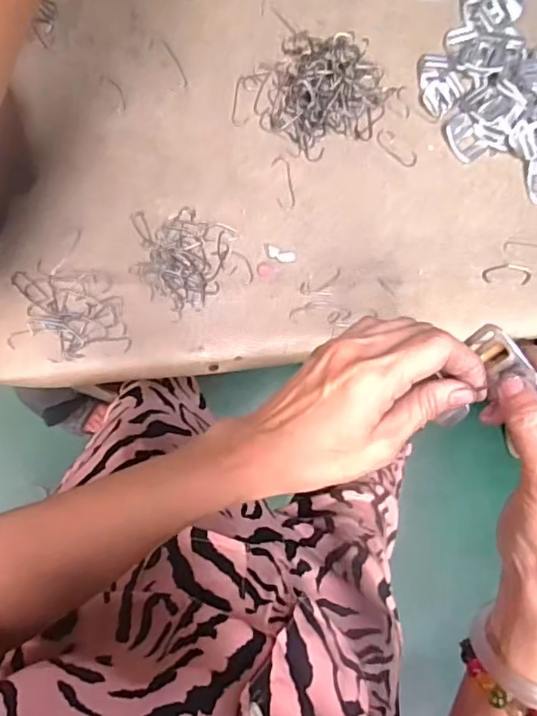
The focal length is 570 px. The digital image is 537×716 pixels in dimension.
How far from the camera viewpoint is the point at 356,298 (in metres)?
0.47

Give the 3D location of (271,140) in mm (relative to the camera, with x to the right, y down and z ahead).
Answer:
(2, -180, 481)

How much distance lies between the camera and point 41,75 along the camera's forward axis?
0.47m

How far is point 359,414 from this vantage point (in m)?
0.27

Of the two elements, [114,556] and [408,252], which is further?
[408,252]

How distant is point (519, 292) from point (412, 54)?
0.23m

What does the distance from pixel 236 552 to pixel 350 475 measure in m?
0.20

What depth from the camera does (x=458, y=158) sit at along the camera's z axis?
494 millimetres

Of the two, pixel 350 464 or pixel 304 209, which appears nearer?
pixel 350 464

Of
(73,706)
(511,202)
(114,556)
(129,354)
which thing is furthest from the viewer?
(511,202)

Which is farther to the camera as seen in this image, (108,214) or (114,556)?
(108,214)

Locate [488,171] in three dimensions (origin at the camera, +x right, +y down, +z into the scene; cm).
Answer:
(18.8, -15.9, 49.6)

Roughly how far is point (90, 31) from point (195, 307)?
0.814 feet

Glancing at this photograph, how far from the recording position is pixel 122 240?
453mm

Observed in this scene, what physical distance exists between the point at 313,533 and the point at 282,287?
280 millimetres

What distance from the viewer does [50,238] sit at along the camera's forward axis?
44.8 cm

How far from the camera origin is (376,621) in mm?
521

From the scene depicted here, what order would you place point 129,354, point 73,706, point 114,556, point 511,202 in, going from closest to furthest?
point 73,706 → point 114,556 → point 129,354 → point 511,202

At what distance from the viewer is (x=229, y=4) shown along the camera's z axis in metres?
0.49

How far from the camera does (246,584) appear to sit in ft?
1.38

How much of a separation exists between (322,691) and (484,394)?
0.24m

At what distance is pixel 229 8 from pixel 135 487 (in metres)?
0.41

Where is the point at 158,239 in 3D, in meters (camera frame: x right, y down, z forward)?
(-0.088, -0.094, 0.457)
